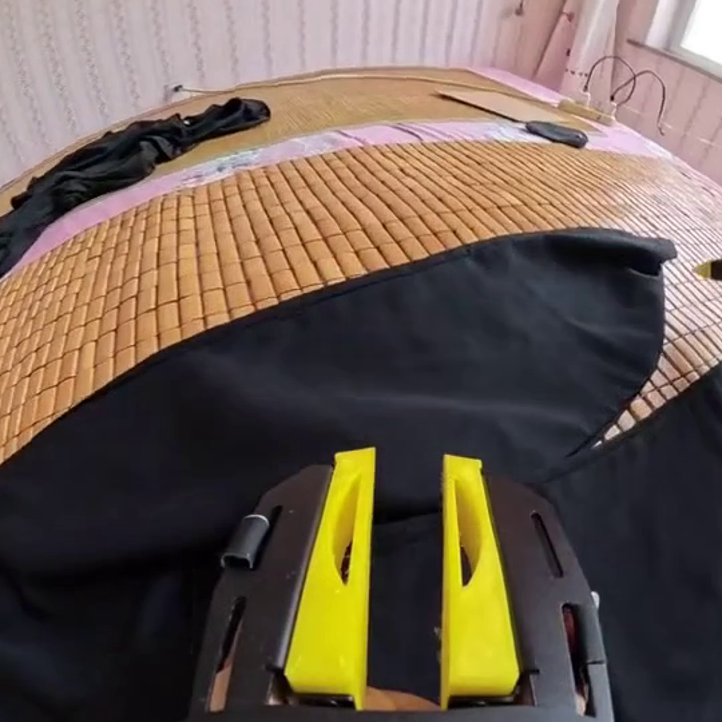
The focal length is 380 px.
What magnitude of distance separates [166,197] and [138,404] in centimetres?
48.6

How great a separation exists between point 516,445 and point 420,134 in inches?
30.02

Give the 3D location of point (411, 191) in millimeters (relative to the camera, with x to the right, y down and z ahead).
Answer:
(69, -259, 550)

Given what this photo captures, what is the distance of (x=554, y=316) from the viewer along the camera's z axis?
370mm

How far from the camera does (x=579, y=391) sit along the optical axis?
303mm

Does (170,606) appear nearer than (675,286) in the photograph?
Yes

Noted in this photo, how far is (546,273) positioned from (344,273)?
238 millimetres

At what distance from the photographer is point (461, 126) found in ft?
2.74

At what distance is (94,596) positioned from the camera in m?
0.19

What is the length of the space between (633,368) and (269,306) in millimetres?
373

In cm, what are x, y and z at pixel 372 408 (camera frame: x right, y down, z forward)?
(0.9, 3.6, 29.1)

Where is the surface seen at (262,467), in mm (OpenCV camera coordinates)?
(-72, 73, 257)

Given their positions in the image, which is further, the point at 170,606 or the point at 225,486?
the point at 225,486

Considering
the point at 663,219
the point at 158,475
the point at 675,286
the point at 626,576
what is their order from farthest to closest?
the point at 663,219 > the point at 675,286 > the point at 158,475 > the point at 626,576

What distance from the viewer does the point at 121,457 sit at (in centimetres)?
26.2

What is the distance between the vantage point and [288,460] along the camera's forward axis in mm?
261

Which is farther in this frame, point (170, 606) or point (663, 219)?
point (663, 219)

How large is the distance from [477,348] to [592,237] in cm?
27.0

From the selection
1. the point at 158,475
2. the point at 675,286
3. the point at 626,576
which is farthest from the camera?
the point at 675,286

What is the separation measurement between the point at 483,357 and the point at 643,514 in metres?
0.19

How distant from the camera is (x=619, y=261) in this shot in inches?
16.64

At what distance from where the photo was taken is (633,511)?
224mm

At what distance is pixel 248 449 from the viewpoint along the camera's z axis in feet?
0.88
